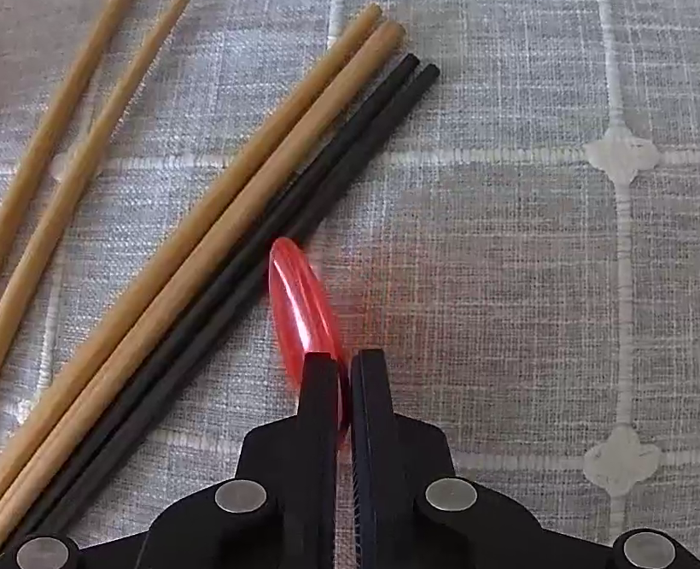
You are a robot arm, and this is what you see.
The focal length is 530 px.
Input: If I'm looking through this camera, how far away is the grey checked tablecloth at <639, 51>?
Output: Roughly 5.4 inches from the viewpoint.
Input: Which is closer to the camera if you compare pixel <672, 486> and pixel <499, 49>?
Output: Pixel <672, 486> is nearer.
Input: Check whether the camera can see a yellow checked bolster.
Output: no
